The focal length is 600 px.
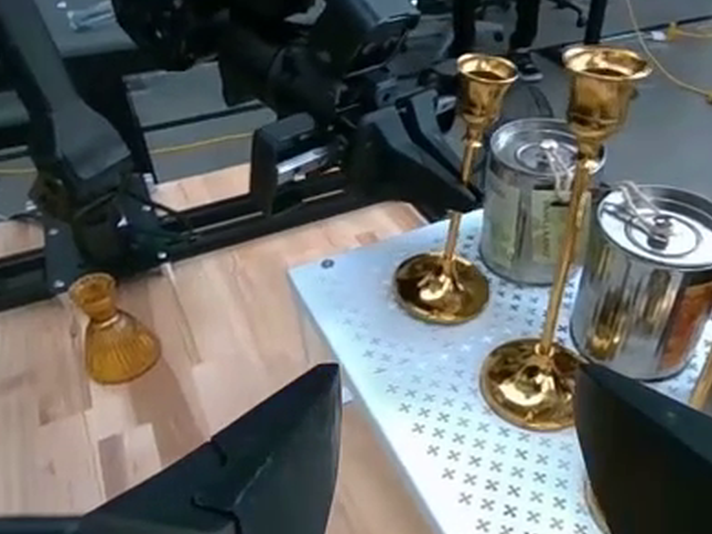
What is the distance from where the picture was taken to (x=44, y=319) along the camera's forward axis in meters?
0.654

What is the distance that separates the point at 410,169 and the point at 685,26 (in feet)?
13.451

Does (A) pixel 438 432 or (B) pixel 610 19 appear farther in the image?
(B) pixel 610 19

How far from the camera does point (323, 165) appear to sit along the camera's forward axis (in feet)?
1.142

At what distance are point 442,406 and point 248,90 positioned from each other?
243 mm

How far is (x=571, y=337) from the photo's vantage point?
36.6cm

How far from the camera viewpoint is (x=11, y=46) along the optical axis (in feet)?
1.791

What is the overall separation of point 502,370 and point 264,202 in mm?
166

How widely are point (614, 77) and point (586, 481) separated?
19.3 cm

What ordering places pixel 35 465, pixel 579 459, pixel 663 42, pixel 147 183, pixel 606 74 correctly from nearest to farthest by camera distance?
pixel 606 74 → pixel 579 459 → pixel 35 465 → pixel 147 183 → pixel 663 42

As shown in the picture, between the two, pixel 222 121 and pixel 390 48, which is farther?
pixel 222 121

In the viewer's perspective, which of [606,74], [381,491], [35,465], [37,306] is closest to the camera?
[606,74]

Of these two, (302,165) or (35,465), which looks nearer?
(302,165)

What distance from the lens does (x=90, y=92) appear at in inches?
36.53

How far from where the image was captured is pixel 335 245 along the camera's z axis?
717 millimetres

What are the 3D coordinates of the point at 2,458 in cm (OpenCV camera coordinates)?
(-29.0, 15.9, 51.7)

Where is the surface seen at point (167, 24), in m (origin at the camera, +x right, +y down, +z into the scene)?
(-0.120, -0.156, 0.401)

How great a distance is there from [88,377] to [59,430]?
0.194ft

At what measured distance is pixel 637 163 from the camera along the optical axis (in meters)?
2.441

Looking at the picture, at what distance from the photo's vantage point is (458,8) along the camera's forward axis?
114.65 inches

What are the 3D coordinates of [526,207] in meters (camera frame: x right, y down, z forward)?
(0.109, -0.038, 0.371)

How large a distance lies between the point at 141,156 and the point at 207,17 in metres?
0.697

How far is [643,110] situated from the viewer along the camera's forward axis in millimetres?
2819
